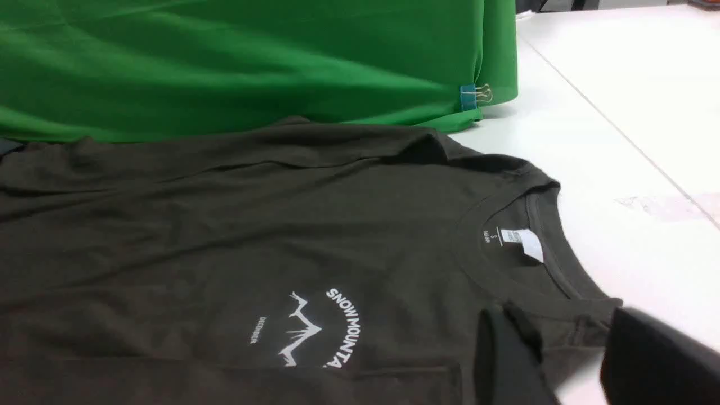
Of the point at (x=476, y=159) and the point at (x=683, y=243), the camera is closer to the point at (x=683, y=243).
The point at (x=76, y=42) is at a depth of 63 cm.
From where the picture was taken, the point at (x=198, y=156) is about 60 cm away.
